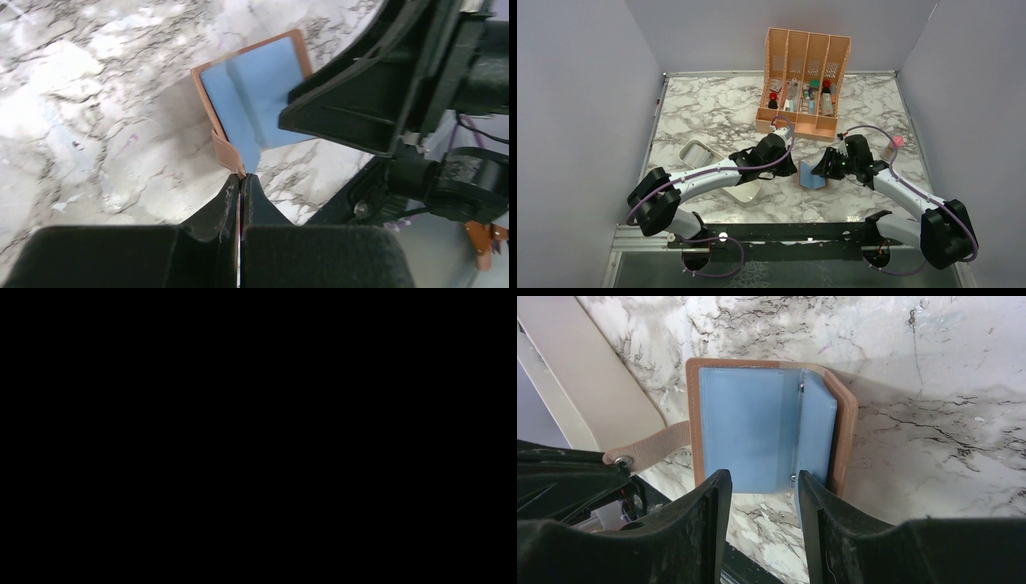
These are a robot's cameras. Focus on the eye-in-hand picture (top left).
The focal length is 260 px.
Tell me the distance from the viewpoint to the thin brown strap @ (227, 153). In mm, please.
160 millimeters
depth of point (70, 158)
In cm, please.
18.6 centimeters
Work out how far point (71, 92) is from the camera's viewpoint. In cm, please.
18.2 centimeters
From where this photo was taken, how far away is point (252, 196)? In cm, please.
10.5 centimeters
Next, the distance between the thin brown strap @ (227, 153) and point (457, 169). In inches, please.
12.0 inches
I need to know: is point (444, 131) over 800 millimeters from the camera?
no
